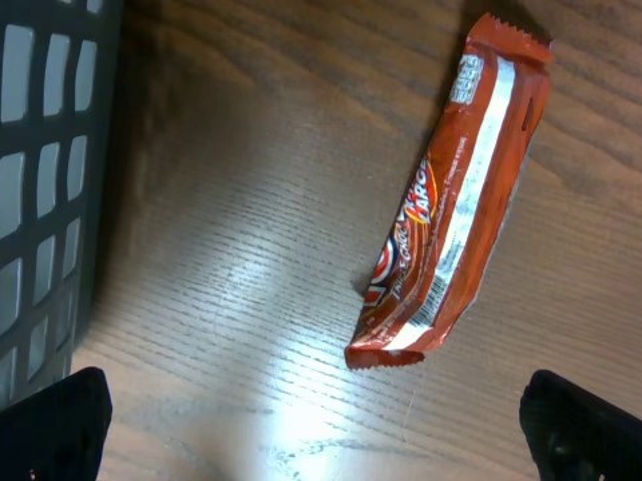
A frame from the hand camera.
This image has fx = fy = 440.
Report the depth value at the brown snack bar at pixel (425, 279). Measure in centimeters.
Its depth is about 20.7 centimeters.
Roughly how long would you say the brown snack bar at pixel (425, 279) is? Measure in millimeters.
166 millimeters end to end.
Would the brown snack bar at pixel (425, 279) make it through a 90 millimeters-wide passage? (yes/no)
Yes
